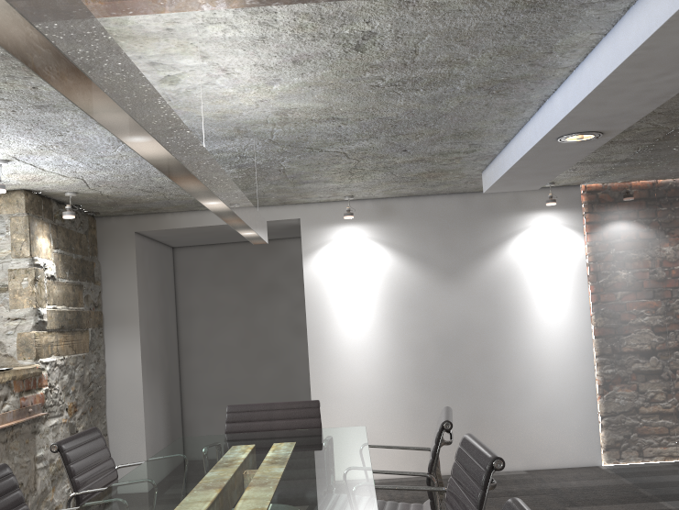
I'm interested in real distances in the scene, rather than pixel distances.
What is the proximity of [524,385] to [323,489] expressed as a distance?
13.0 feet

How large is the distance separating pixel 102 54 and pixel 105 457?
8.12ft

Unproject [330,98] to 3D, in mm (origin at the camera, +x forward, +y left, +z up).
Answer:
(3405, 38, 649)

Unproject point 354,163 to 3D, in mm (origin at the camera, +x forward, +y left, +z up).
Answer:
(4848, -87, 541)

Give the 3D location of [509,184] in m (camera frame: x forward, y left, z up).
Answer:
(5.16, -1.07, 0.44)

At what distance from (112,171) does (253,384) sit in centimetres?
343

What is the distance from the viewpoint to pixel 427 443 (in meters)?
6.16

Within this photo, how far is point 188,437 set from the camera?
3890 mm

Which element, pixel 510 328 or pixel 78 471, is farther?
pixel 510 328

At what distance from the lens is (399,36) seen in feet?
8.87

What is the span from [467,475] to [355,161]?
271 centimetres

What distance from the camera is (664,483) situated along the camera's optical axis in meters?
4.90

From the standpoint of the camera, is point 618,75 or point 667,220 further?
point 667,220

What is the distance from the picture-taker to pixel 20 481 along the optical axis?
4489mm

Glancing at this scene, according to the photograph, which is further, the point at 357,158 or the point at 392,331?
the point at 392,331

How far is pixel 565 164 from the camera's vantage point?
4.56 metres

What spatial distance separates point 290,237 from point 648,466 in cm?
377

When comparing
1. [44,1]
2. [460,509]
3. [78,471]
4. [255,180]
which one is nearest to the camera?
[44,1]

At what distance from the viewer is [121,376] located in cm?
623

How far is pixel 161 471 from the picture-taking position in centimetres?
299

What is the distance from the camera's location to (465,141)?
4.44m

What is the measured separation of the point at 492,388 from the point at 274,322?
2312 mm

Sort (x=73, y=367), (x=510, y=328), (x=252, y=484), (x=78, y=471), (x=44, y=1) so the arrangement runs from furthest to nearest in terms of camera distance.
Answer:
1. (x=510, y=328)
2. (x=73, y=367)
3. (x=78, y=471)
4. (x=252, y=484)
5. (x=44, y=1)
